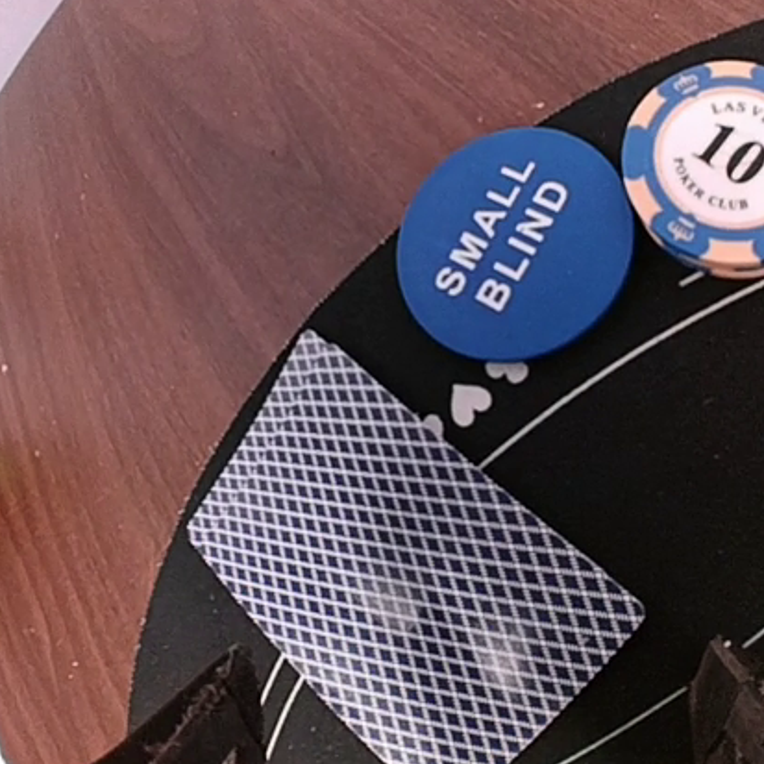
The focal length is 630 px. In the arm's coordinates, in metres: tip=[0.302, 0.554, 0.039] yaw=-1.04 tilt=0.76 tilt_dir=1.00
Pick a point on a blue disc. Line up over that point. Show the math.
Blue disc: pixel (515, 237)
Where the gripper would land: (518, 667)
Error right in the image: about 0.004 m
Error up in the image: about 0.081 m
Image right, in the arm's axes = (cos(yaw), sin(yaw)) = (cos(-1.04), sin(-1.04)) = (0.506, -0.862)
Image up, in the arm's axes = (-sin(yaw), cos(yaw)) = (0.862, 0.506)
Move = error right * image right + error up * image up = 0.004 * (0.506, -0.862) + 0.081 * (0.862, 0.506) = (0.072, 0.038) m
Target = tip + move = (0.302, 0.554) + (0.072, 0.038) = (0.374, 0.592) m
Distance to move = sqrt(0.072^2 + 0.038^2) = 0.081 m
Lined up before moving (within 0.02 m)? 0.081 >= 0.02, so no
